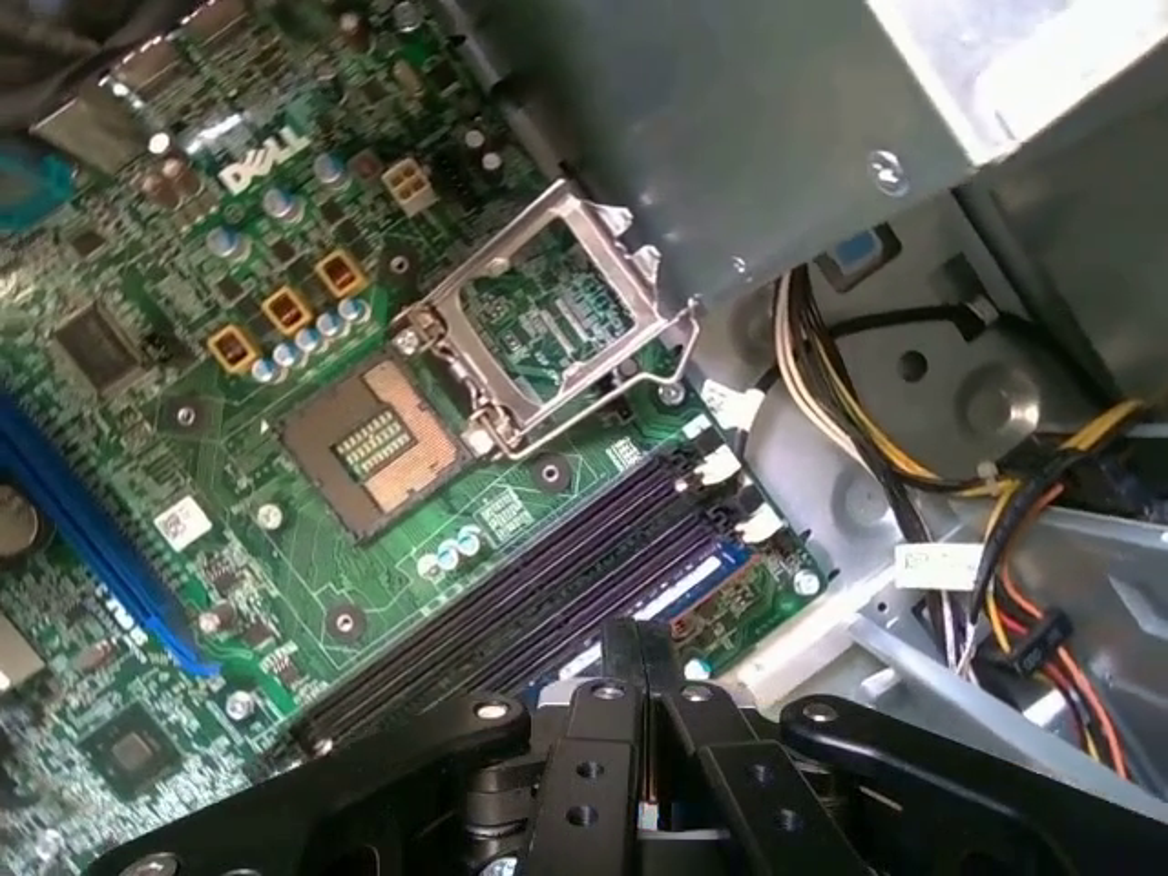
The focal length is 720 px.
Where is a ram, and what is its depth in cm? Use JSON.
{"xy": [703, 581], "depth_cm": 19.3}
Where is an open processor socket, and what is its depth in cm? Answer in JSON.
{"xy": [375, 440], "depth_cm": 21.1}
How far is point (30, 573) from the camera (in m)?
0.205
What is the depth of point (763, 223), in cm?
12.8
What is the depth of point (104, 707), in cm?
20.9
